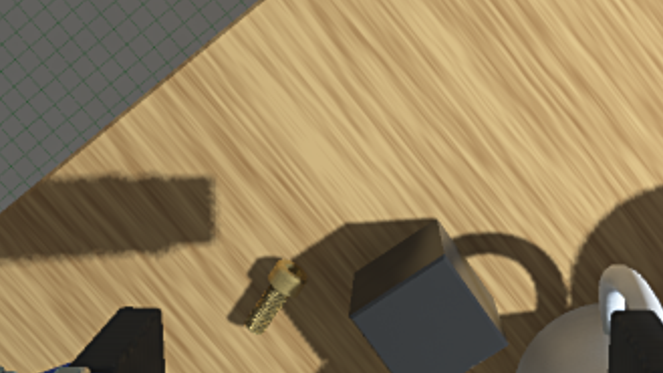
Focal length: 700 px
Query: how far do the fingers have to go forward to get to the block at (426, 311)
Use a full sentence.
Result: Depth-wise, along the approach, the block at (426, 311) lies in front of the fingers by 9.4 cm.
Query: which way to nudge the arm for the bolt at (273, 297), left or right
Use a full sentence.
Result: Relative to my fingers, the bolt at (273, 297) is on my left.
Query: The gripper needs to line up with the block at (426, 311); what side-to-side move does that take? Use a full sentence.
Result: The lateral offset of the block at (426, 311) from the gripper fingertips is 1.3 cm right.
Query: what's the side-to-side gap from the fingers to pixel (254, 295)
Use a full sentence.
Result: The off-center distance of pixel (254, 295) from the gripper centerline is 6.2 cm left.
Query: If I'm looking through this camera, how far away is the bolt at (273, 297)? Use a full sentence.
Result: The bolt at (273, 297) lies at roughly 29.9 cm from the camera.
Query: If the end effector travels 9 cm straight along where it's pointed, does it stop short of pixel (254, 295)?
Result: Yes
